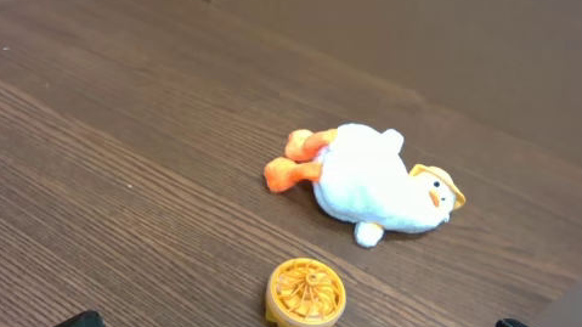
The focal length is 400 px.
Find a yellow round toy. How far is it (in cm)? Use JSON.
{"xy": [305, 299], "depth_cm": 24.6}
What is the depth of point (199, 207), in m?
0.315
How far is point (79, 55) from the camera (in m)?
0.437
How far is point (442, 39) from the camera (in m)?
0.537
